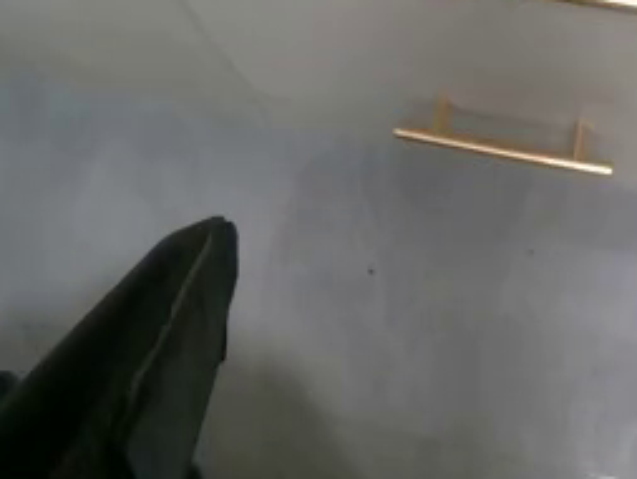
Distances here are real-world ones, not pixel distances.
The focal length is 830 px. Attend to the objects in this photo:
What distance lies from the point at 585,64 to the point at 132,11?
0.915ft

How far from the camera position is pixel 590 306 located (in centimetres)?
70.1

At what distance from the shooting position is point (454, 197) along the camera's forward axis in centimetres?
74.9

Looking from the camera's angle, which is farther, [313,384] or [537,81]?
[313,384]

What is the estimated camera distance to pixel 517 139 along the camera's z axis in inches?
21.80

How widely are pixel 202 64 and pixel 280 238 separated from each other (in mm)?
224

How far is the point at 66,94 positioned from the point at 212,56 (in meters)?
0.336

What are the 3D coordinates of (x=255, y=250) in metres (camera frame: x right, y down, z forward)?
(-0.053, 0.011, 0.782)

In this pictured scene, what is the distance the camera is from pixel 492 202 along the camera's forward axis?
740 mm

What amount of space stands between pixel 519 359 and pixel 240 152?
32.2 cm

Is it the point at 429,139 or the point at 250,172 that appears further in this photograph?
the point at 250,172

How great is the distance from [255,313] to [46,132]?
27.5 centimetres

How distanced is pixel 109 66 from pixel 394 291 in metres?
0.291

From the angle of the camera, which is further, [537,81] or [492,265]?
[492,265]

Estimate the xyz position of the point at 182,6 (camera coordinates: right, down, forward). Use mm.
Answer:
(-75, -134, 507)

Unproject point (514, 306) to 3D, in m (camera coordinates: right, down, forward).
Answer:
(0.174, 0.060, 0.715)

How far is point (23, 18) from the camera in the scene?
0.609 metres

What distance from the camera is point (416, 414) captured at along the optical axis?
712 mm

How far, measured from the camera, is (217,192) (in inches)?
31.51

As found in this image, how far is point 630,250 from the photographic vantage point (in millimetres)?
703

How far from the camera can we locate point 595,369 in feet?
2.257
